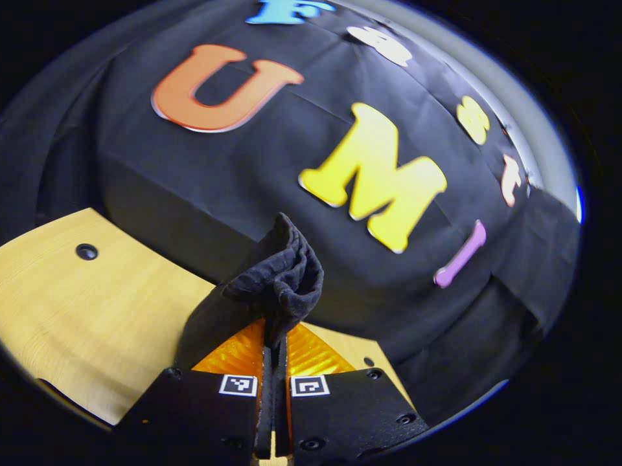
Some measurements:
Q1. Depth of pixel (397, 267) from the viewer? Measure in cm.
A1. 59.7 centimetres

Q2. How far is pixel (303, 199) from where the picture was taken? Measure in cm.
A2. 45.8 centimetres

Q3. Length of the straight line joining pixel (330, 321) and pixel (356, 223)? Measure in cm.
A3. 37.1 centimetres

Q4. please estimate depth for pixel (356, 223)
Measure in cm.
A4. 50.2 centimetres

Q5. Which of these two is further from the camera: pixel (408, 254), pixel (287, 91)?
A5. pixel (408, 254)

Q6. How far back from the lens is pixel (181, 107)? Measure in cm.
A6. 33.6 centimetres

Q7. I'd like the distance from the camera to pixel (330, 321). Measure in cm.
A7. 61.4 centimetres

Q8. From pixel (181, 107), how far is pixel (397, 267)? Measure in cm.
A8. 77.7 centimetres

